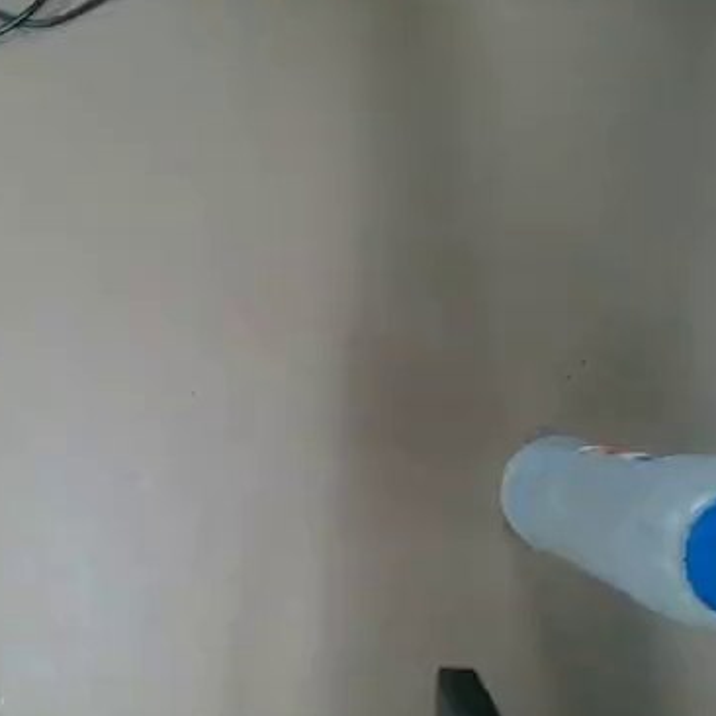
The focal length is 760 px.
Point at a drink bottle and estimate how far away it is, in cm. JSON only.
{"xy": [668, 531], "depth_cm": 37.6}
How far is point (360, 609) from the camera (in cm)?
58.9
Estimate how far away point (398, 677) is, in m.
0.593
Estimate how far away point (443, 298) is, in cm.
57.8
